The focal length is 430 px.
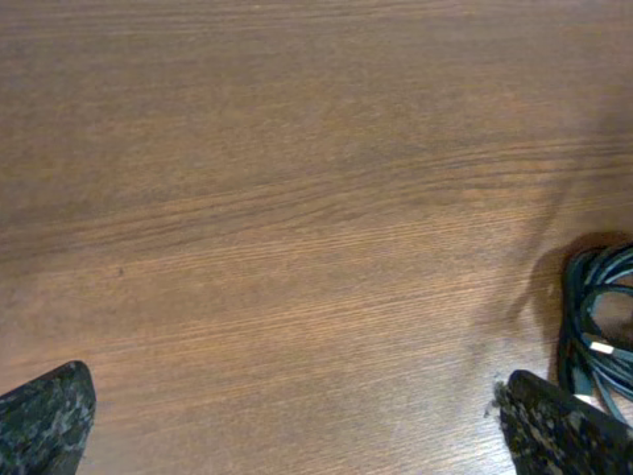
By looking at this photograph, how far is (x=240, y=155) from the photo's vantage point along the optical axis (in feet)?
1.013

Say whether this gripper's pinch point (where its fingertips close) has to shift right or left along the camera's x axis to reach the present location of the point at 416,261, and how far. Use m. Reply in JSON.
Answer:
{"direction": "right", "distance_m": 0.073}

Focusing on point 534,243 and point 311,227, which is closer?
point 311,227

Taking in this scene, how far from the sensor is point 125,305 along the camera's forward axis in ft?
0.881

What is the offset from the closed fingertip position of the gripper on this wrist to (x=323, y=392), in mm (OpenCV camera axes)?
(8, 64, 176)

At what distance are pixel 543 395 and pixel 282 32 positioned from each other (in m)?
0.334

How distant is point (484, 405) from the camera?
0.282m

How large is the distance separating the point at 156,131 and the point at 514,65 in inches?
11.78

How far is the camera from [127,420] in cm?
25.1

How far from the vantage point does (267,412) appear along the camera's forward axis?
263mm

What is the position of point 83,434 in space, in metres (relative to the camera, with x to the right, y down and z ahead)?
(-0.049, 0.042, 0.089)

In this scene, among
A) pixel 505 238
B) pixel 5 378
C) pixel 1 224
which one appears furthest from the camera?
pixel 505 238

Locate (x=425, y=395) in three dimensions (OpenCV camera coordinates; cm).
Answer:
(7.1, 10.2, 27.9)

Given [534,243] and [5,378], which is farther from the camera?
[534,243]

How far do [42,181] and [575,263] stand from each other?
37.5 centimetres

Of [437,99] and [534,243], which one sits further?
[437,99]

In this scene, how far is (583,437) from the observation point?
72 mm

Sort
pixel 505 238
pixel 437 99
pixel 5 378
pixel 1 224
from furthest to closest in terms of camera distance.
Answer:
pixel 437 99, pixel 505 238, pixel 1 224, pixel 5 378

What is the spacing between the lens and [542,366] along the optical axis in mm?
295

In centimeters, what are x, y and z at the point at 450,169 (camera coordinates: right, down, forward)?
(10.2, -5.2, 32.8)

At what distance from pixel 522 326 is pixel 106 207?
298 mm

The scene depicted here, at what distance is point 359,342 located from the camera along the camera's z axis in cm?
28.3

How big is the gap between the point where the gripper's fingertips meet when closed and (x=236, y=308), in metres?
0.190

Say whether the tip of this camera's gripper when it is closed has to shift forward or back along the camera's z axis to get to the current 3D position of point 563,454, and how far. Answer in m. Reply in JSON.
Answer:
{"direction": "back", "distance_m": 0.017}

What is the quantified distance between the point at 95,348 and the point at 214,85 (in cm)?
20.3

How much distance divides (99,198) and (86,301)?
0.069 m

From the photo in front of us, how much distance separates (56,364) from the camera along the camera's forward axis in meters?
0.253
